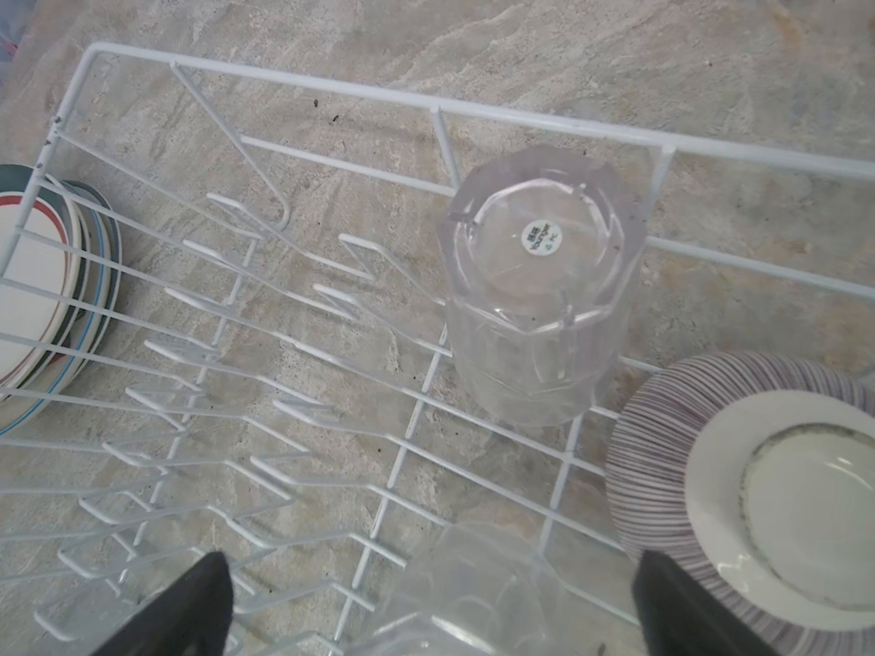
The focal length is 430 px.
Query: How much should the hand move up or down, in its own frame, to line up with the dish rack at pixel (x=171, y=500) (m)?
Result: 0.141 m down
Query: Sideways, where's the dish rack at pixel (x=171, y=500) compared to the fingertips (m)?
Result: 0.176 m left
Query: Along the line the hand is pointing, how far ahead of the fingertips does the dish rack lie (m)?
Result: 0.155 m
